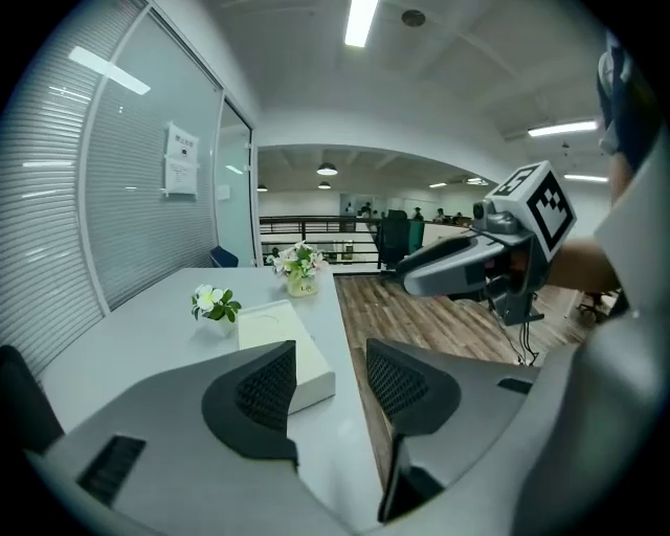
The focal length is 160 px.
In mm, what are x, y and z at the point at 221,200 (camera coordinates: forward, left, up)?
(1410, 1206, 695)

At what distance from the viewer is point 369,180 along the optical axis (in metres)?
3.734

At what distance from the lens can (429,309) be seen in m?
1.671

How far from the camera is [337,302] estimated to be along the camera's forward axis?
56.0cm

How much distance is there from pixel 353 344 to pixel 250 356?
4.483 ft

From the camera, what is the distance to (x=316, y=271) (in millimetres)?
518

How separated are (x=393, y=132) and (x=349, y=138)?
0.775 metres

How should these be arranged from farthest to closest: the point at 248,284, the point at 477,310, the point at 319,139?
the point at 319,139
the point at 477,310
the point at 248,284

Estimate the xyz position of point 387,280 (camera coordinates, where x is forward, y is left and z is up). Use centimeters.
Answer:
(248.2, -87.4, -24.2)

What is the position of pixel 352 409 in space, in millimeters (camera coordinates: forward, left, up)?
(216, -31, -252)

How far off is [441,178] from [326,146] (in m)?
3.818

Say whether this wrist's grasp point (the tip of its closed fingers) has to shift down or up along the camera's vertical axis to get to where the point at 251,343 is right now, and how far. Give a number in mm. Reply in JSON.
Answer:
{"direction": "down", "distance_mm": 102}

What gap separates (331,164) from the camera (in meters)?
3.436

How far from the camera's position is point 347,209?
12.732 feet

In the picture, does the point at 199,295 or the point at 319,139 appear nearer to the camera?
the point at 199,295

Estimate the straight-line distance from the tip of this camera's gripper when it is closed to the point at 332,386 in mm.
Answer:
197

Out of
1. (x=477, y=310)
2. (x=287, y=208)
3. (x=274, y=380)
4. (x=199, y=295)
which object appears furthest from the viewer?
(x=287, y=208)

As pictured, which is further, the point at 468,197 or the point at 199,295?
the point at 468,197

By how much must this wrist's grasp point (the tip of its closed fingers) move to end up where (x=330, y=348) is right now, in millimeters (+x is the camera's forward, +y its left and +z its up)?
(246, 17, -148)

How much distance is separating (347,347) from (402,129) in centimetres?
317.1

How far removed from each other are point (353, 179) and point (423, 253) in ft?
13.585

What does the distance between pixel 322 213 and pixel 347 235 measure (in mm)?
1164

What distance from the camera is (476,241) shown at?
0.419 ft

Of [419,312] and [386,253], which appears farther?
[386,253]

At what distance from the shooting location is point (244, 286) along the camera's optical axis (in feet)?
2.137

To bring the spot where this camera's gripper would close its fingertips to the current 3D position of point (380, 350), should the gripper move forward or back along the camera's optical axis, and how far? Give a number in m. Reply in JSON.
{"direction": "back", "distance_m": 0.032}

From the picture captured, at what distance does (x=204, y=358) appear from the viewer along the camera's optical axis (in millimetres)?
280
